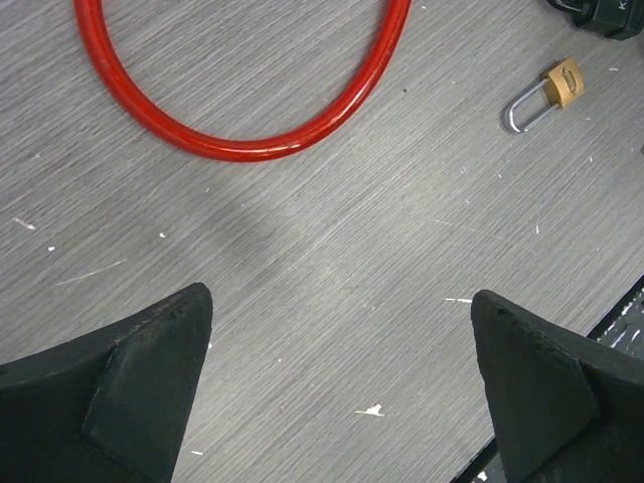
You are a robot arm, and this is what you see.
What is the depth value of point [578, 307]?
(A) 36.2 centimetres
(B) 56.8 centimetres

(A)

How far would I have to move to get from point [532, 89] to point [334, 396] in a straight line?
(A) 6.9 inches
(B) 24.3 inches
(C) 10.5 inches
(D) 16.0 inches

(C)

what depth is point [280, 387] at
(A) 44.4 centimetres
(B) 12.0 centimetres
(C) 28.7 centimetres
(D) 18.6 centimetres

(C)

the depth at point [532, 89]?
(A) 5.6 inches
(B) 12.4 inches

(B)

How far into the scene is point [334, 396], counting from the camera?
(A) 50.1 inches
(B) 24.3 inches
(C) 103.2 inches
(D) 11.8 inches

(D)

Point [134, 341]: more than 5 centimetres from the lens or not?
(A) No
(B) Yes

(B)

